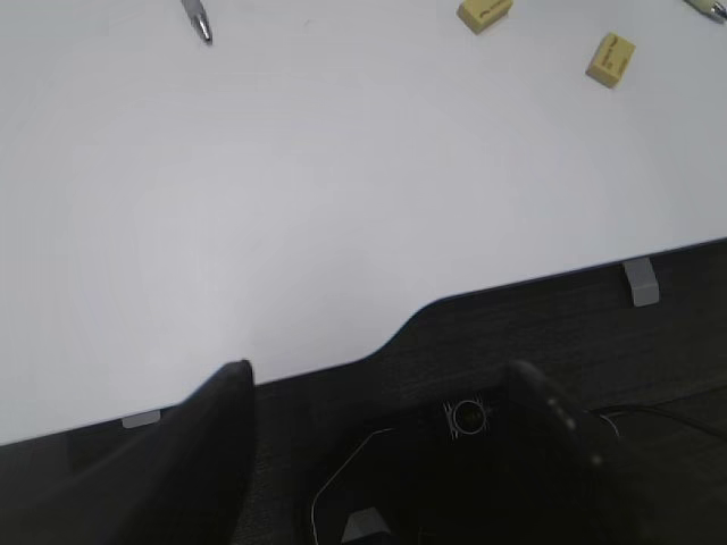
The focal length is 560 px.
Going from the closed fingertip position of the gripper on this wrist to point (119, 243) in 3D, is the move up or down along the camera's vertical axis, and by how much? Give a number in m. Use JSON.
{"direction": "up", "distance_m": 0.039}

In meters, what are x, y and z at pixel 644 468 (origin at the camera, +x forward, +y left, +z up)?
(0.078, -0.039, -0.030)

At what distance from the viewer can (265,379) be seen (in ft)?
0.98

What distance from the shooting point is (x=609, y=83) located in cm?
37.9

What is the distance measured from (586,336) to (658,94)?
878 millimetres

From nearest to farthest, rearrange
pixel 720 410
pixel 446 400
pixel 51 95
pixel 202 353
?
pixel 202 353 → pixel 51 95 → pixel 446 400 → pixel 720 410

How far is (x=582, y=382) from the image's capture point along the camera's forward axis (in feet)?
3.73

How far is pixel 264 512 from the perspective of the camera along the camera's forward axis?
0.98 meters

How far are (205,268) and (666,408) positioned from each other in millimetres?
1145

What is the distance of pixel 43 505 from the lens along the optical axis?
0.07 m

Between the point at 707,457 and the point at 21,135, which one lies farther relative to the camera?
the point at 707,457

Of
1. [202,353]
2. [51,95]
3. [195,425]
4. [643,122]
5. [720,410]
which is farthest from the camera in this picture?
[720,410]

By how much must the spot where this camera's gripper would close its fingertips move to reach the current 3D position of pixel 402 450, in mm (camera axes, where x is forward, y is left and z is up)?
(874, -66, -318)

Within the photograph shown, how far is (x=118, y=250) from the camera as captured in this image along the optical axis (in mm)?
307

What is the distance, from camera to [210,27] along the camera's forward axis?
353 mm

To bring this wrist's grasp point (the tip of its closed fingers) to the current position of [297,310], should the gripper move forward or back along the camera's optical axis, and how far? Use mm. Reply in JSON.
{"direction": "forward", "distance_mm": 191}

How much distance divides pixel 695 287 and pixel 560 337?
349 mm

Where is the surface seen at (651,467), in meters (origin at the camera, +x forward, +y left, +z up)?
(0.079, -0.040, -0.030)

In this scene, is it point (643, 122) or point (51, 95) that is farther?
point (643, 122)

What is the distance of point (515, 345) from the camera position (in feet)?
3.75

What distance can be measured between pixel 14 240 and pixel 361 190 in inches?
7.53

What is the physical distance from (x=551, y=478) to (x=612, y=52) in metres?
0.36

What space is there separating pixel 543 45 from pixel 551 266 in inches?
6.14

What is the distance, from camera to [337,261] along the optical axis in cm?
32.2

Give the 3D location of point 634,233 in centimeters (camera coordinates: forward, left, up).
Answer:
(35.4, -17.0, 1.1)

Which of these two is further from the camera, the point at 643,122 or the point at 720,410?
the point at 720,410

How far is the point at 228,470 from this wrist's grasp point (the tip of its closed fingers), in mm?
33
